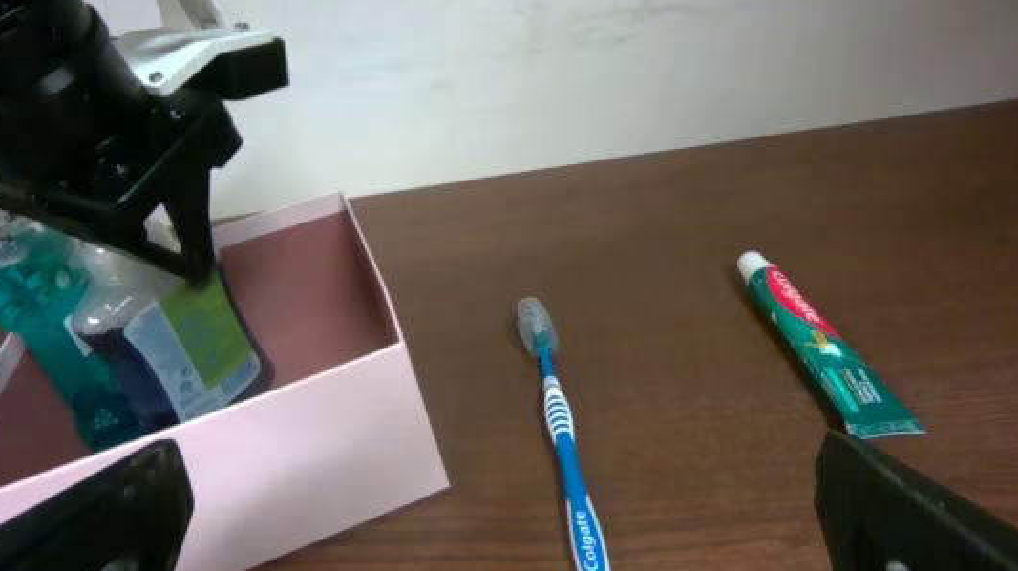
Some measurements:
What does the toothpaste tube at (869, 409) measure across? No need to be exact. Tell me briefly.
The toothpaste tube at (869, 409) is roughly 1 in across.

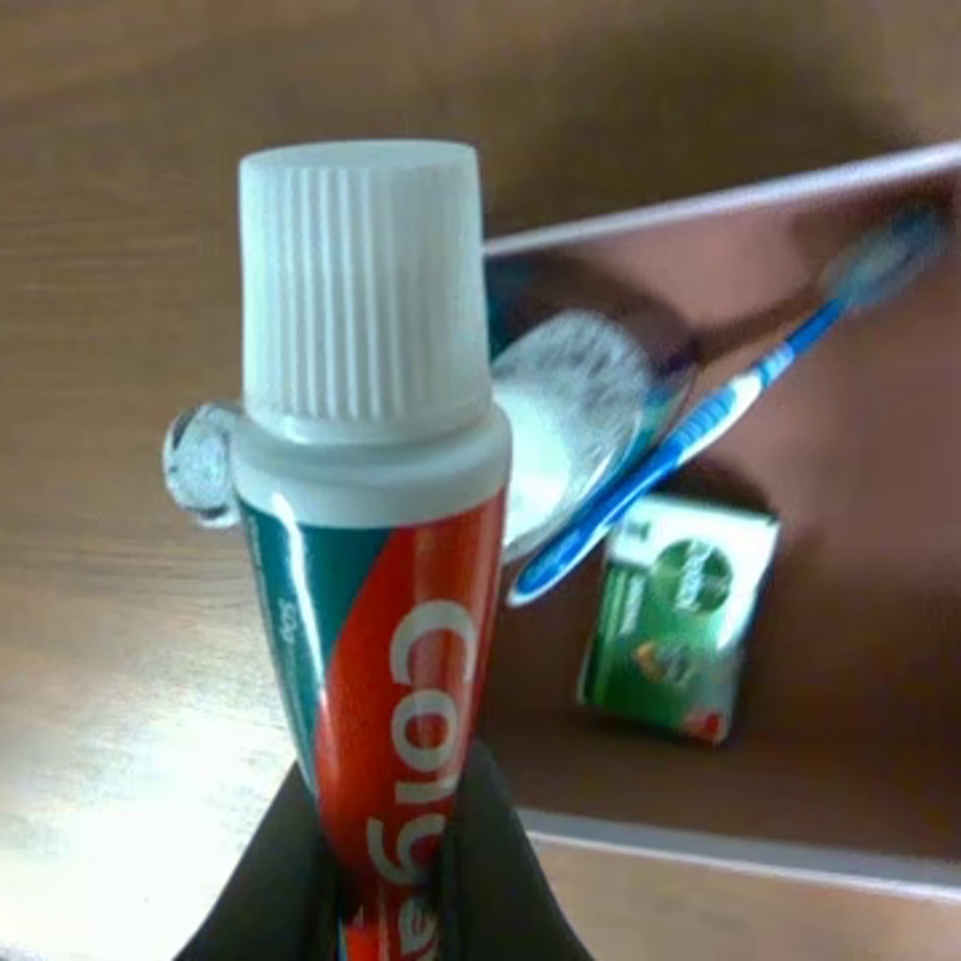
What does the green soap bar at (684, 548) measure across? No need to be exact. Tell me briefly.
The green soap bar at (684, 548) is roughly 2 in across.

